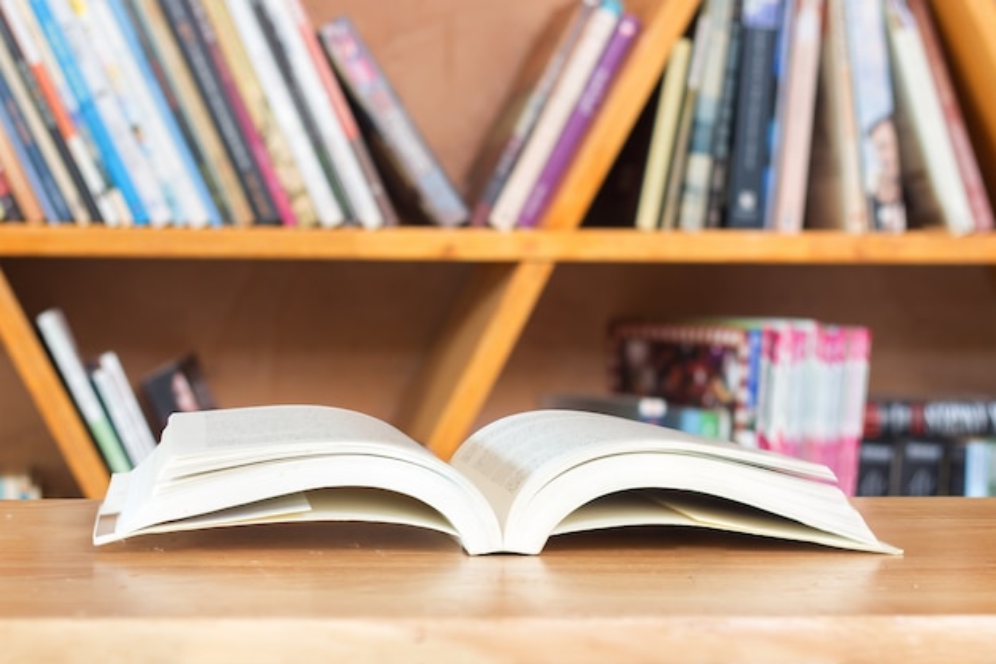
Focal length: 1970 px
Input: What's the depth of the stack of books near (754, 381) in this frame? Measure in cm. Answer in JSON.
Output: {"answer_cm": 167}
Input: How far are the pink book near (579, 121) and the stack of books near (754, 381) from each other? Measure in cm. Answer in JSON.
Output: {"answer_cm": 27}
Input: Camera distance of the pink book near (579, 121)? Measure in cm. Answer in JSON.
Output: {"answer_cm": 164}
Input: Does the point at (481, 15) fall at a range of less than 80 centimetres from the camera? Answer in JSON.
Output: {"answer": false}
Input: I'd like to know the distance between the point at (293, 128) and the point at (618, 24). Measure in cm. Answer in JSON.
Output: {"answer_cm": 28}
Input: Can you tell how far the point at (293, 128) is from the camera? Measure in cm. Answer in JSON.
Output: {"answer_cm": 161}
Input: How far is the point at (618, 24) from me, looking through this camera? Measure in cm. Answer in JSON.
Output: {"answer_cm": 164}
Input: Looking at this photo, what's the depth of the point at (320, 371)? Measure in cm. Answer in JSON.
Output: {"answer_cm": 187}
